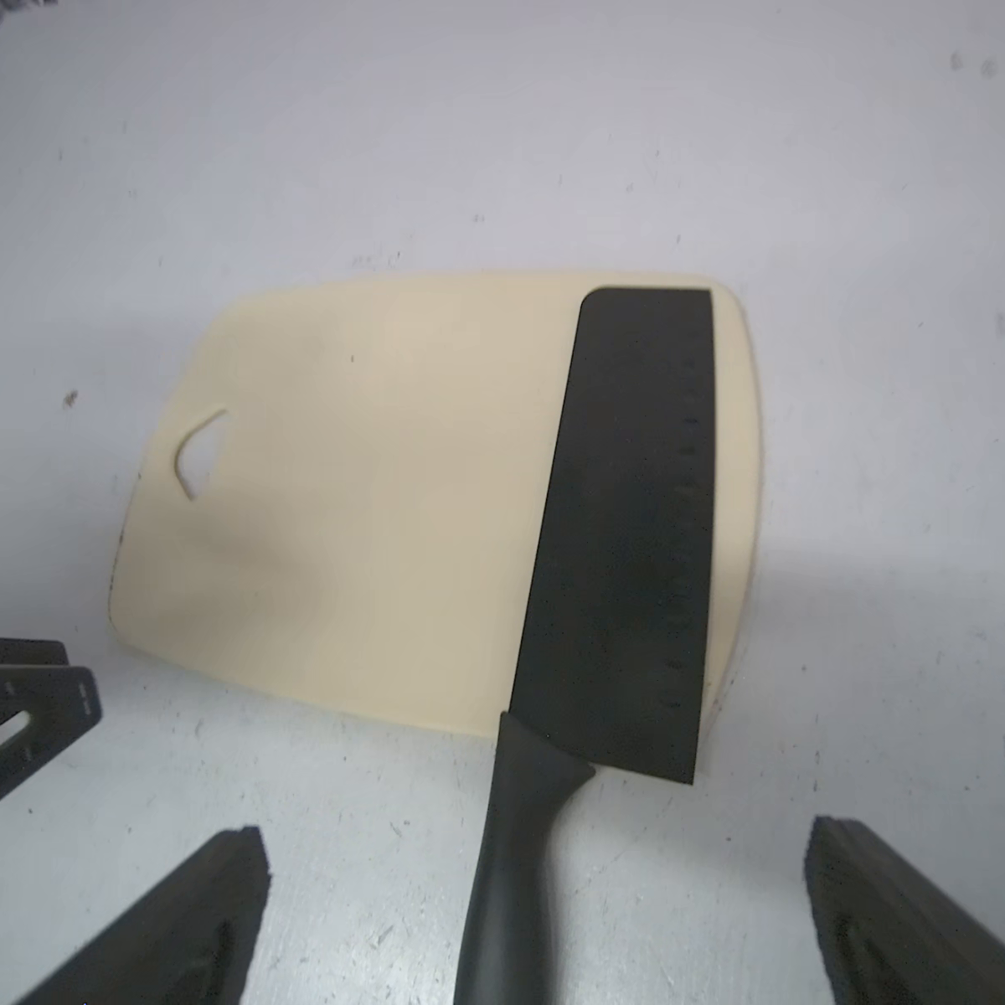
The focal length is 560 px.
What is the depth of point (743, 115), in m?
0.27
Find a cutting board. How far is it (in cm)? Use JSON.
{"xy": [332, 580], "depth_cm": 23.8}
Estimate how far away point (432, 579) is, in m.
0.23
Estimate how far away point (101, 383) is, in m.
0.33
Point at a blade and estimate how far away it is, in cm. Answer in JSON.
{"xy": [606, 693], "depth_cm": 19.2}
